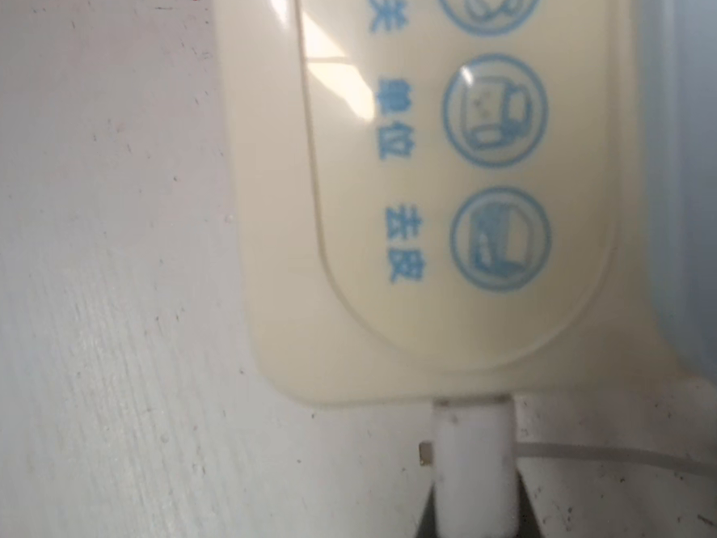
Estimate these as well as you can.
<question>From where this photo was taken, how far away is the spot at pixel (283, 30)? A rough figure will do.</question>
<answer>69 millimeters</answer>
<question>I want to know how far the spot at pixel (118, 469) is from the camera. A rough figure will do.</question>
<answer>200 millimeters</answer>
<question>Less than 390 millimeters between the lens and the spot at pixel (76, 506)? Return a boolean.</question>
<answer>true</answer>
